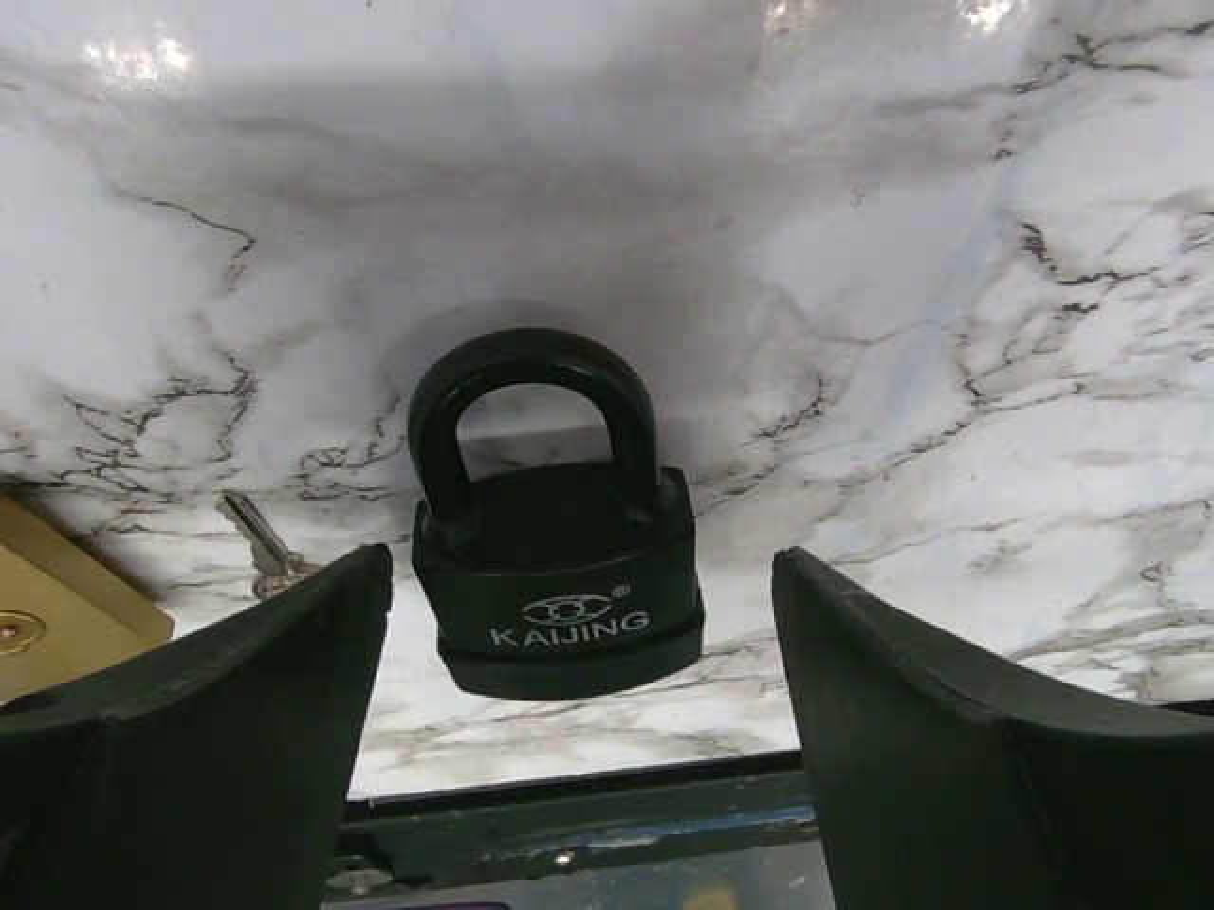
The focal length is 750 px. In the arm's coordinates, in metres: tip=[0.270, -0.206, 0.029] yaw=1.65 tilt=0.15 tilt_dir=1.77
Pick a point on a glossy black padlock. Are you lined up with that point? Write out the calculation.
Glossy black padlock: pixel (556, 550)
Spot straight below the gripper: (580, 557)
Error right in the image: about -0.004 m
Error up in the image: about 0.013 m
Image right, in the arm's axes = (cos(yaw), sin(yaw)) = (cos(1.65), sin(1.65)) = (-0.079, 0.997)
Image up, in the arm's axes = (-sin(yaw), cos(yaw)) = (-0.997, -0.079)
Move = error right * image right + error up * image up = -0.004 * (-0.079, 0.997) + 0.013 * (-0.997, -0.079) = (-0.013, -0.005) m
New position = tip + move = (0.270, -0.206) + (-0.013, -0.005) = (0.257, -0.211) m
Length of the move = sqrt((-0.013)^2 + (-0.005)^2) = 0.014 m
Lined up (within 0.02 m)? 0.014 < 0.02, so yes
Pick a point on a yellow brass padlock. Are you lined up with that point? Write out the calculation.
Yellow brass padlock: pixel (57, 598)
Spot straight below the gripper: (580, 557)
Error right in the image: about -0.099 m
Error up in the image: about 0.004 m
Image right, in the arm's axes = (cos(yaw), sin(yaw)) = (cos(1.65), sin(1.65)) = (-0.079, 0.997)
Image up, in the arm's axes = (-sin(yaw), cos(yaw)) = (-0.997, -0.079)
Move = error right * image right + error up * image up = -0.099 * (-0.079, 0.997) + 0.004 * (-0.997, -0.079) = (0.004, -0.099) m
New position = tip + move = (0.270, -0.206) + (0.004, -0.099) = (0.274, -0.305) m
Length of the move = sqrt(0.004^2 + (-0.099)^2) = 0.099 m
Lined up (within 0.02 m)? 0.099 >= 0.02, so no
